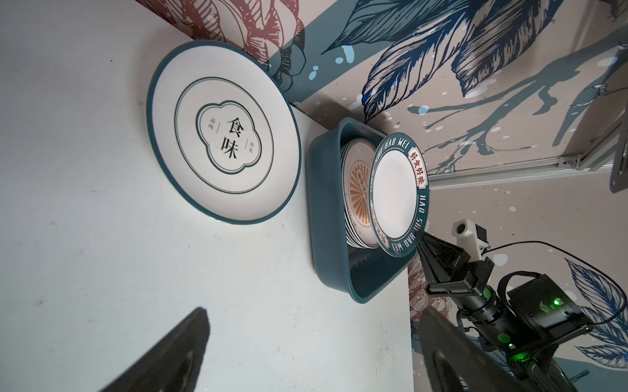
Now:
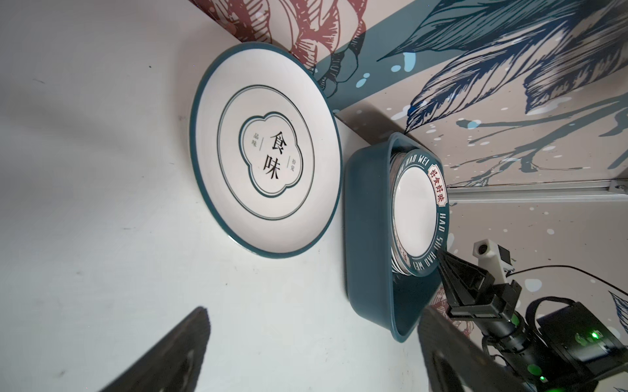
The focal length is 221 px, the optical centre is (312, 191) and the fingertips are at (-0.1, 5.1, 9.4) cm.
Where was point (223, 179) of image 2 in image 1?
[182, 155]
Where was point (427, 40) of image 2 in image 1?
[358, 34]
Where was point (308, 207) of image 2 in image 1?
[269, 184]
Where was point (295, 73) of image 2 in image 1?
[246, 66]
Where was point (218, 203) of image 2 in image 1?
[177, 175]
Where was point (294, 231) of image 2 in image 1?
[256, 203]
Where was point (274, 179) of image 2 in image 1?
[232, 158]
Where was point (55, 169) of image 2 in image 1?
[27, 140]
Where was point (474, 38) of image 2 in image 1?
[397, 30]
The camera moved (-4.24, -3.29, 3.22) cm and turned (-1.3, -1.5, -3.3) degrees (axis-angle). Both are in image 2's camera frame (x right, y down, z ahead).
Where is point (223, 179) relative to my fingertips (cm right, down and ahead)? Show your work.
In image 1: (182, 155)
Lens distortion: small
With the camera's turn undone = (182, 155) rotated by (1.3, 1.5, 3.3) degrees = (192, 143)
Disparity in y = 143 − 179 = -36 px
Pixels from centre = 143 − 191 = -48 px
Depth = (focal length × move down − pixels from centre × move ahead) / disparity = (221 × (-3.29) − (-48) × 3.22) / (-36) = (-727.09 − (-154.56)) / (-36) = -572.53 / (-36) = 15.9 cm
Right of the camera = (x − centre x) × depth / focal length = (223 − 312) × 15.9 / 221 = -6.4 cm
Down from the camera = (y − centre y) × depth / focal length = (179 − 191) × 15.9 / 221 = -0.9 cm
Offset = (right, down, depth) − fingertips = (-6.4, -0.9, 15.9) − (-0.1, 5.1, 9.4) = (-6.3, -6.0, 6.5) cm
Would closing now pinch that exact spot? no
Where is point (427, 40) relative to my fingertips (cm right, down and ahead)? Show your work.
In image 1: (358, 34)
Lens distortion: small
With the camera's turn undone = (358, 34) rotated by (1.3, 1.5, 3.3) degrees = (374, 28)
Disparity in x = 374 − 427 = -53 px
Pixels from centre = 374 − 312 = 62 px
Depth = (focal length × move right − pixels from centre × move ahead) / disparity = (221 × (-4.24) − 62 × 3.22) / (-53) = (-937.04 − 199.64) / (-53) = -1136.68 / (-53) = 21.4 cm
Right of the camera ≈ 11.0 cm
Down from the camera ≈ -13.7 cm
Offset = (right, down, depth) − fingertips = (11.0, -13.7, 21.4) − (-0.1, 5.1, 9.4) = (11.1, -18.8, 12.0) cm
Would closing now pinch that exact spot? no
